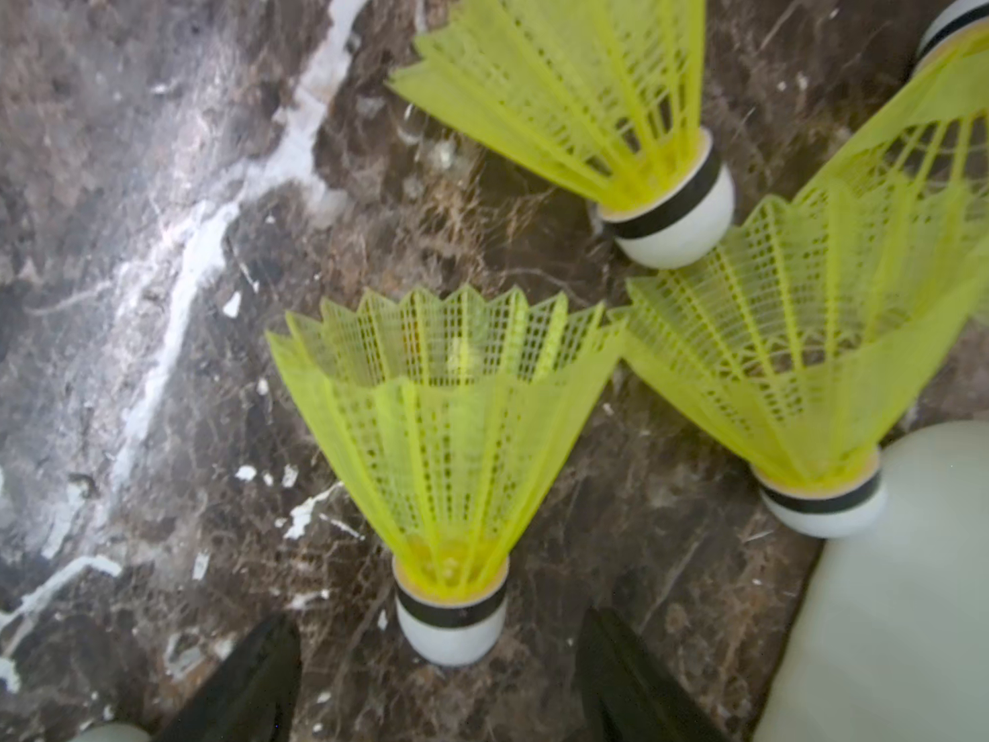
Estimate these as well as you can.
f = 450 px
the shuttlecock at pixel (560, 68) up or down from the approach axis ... up
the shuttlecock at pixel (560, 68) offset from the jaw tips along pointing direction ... 3 centimetres
